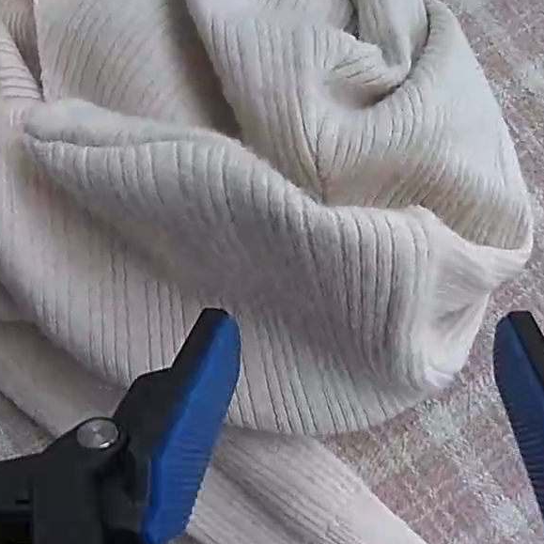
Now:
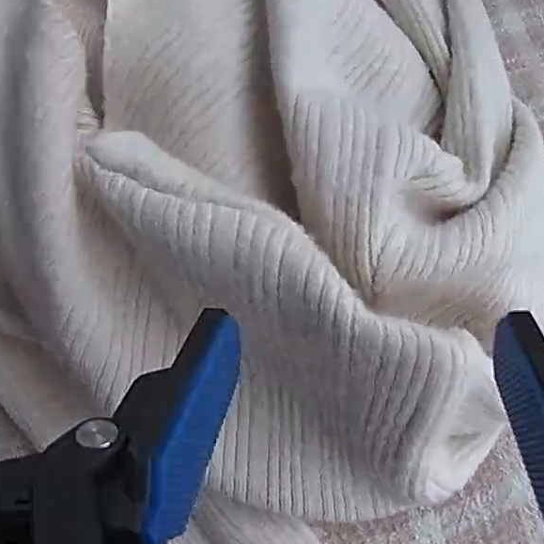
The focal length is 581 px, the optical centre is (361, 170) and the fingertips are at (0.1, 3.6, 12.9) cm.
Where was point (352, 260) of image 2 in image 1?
[293, 152]
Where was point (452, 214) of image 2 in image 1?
[381, 97]
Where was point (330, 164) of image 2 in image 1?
[254, 70]
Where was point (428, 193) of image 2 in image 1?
[352, 79]
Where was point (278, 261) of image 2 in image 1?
[221, 178]
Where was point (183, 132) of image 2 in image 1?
[117, 83]
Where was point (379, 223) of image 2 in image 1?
[310, 112]
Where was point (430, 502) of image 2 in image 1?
[434, 389]
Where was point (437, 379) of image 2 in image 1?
[404, 258]
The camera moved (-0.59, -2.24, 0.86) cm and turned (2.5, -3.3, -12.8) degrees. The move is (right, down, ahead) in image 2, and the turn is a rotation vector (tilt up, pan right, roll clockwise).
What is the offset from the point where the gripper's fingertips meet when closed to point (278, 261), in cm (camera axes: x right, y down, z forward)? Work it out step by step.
Match in image 1: (221, 178)
Lens distortion: small
Corrected for the turn = (221, 178) rotated by (-2.5, 3.3, 12.8) degrees = (255, 176)
Parallax in y = 176 − 261 = -85 px
Pixels from centre = 176 − 170 = 6 px
Depth = (focal length × move down − pixels from centre × move ahead) ÷ parallax = (581 × (-2.24) − 6 × 0.86) ÷ (-85) = (-1301.44 − 5.16) ÷ (-85) = -1306.6 ÷ (-85) = 15.4 cm
Right of the camera = (x − centre x) × depth ÷ focal length = (278 − 361) × 15.4 ÷ 581 = -2.2 cm
Down from the camera = (y − centre y) × depth ÷ focal length = (261 − 170) × 15.4 ÷ 581 = 2.4 cm
From the fingertips = (right, down, depth) − fingertips = (-2.2, 2.4, 15.4) − (0.1, 3.6, 12.9) = (-2.3, -1.2, 2.5) cm
Between the fingers? no
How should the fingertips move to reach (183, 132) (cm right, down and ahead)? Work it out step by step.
Match in image 1: (117, 83)
Lens distortion: too large to triangulate
Estimated depth ≈ 18.7 cm
Right of the camera ≈ -5.9 cm
Down from the camera ≈ -1.3 cm
From the fingertips = (right, down, depth) − fingertips = (-5.9, -1.3, 18.7) − (0.1, 3.6, 12.9) = (-6.0, -4.9, 5.8) cm
Between the fingers? no
